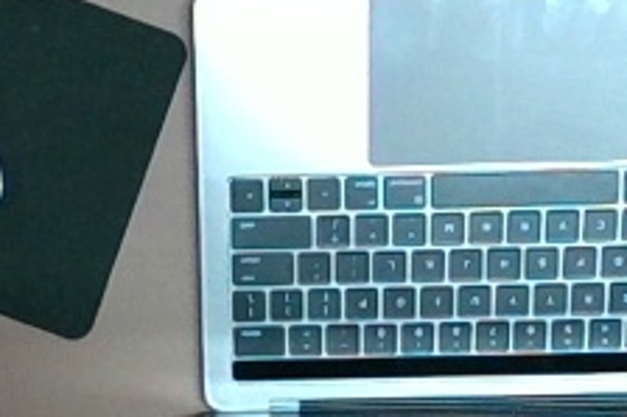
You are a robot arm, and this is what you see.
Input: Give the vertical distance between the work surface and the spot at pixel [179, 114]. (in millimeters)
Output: about 0 mm
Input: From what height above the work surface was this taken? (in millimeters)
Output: about 545 mm
